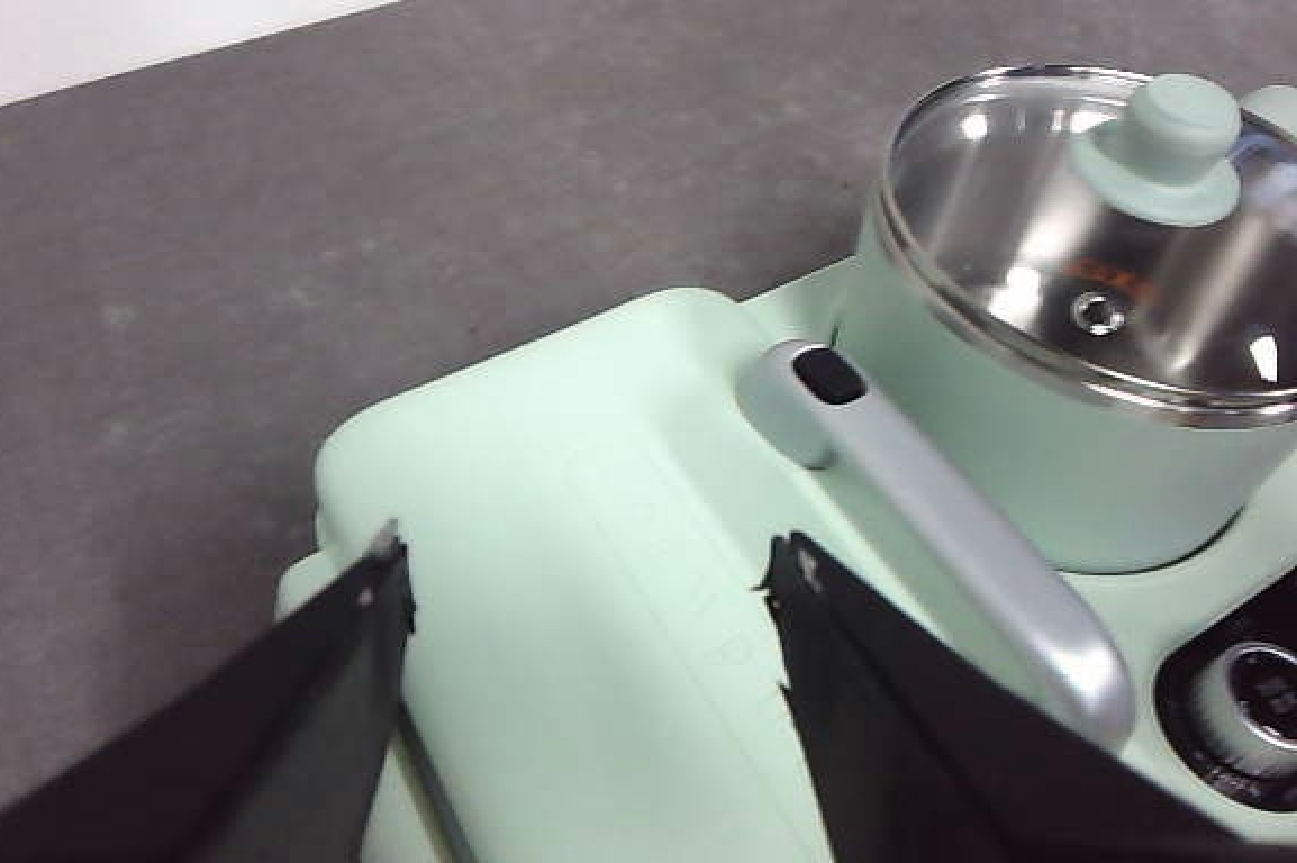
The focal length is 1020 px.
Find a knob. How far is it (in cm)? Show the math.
Pixel: (1244, 693)
Endpoints: (1244, 643), (1244, 771)
Size in pixels = 771 - 643 = 128 px
Physical size: about 3.5 cm
Distance from the camera = focal length * physical size / size in pixels = 1020 * 3.5 / 128 = 27.9 cm
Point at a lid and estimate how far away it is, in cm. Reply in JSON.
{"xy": [1095, 221], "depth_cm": 32.3}
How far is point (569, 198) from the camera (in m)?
0.55
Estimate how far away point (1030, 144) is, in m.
0.36
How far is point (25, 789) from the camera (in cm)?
33.7
